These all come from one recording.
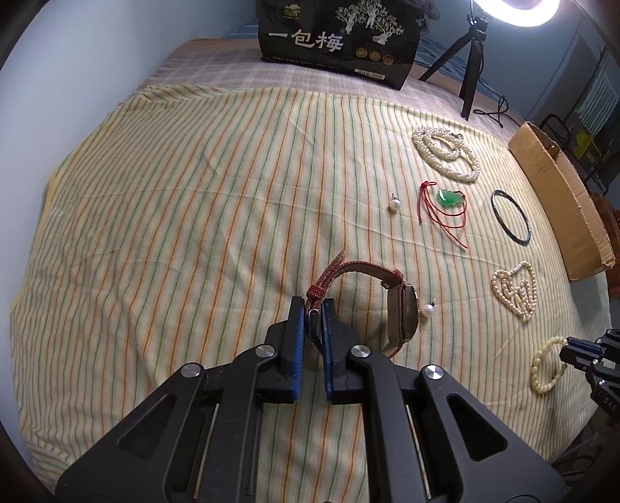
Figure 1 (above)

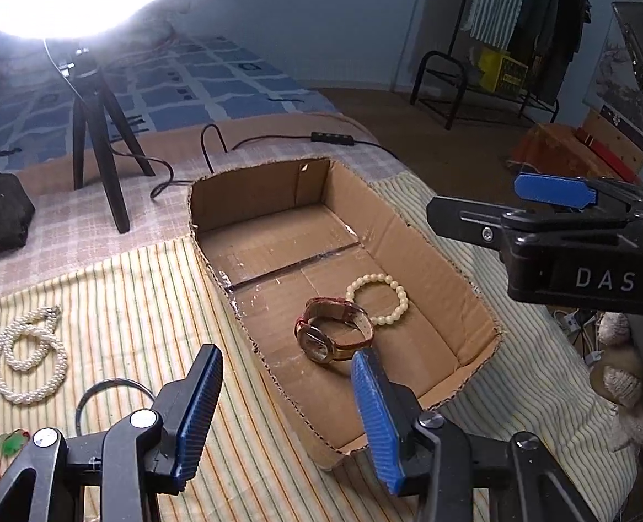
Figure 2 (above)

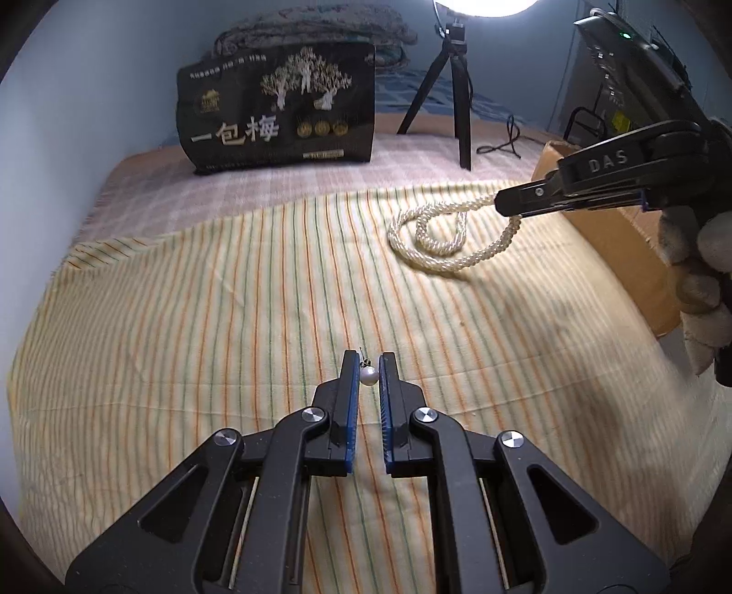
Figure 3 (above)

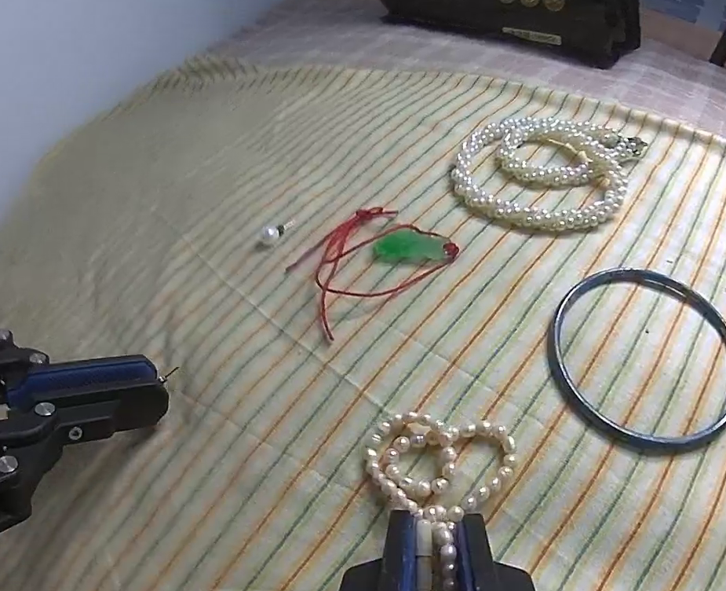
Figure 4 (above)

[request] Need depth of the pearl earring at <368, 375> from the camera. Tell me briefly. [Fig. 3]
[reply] The depth is 11.8 cm.
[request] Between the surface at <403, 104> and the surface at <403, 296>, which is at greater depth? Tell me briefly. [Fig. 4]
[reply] The surface at <403, 104> is deeper.
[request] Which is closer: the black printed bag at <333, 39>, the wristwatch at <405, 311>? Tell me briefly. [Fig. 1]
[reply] Looks like the wristwatch.
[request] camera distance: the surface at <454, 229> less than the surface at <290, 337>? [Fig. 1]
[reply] no
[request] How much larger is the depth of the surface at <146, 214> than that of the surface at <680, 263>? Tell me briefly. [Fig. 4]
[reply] Around 10.8 cm deeper.
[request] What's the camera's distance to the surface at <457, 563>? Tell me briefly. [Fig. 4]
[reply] I'd say 9.2 cm.
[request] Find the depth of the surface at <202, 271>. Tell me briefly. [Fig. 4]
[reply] That's 21.9 cm.
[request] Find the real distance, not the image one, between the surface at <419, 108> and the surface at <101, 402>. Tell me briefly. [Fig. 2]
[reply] That's roughly 210.0 cm.
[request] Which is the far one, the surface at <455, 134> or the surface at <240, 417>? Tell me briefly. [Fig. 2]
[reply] My answer is the surface at <455, 134>.
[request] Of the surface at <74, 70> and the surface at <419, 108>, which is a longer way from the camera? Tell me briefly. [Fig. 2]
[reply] The surface at <419, 108> is more distant.
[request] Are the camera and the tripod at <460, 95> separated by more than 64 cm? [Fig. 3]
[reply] no
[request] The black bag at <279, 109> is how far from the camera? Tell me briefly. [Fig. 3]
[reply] 25.4 cm from the camera.
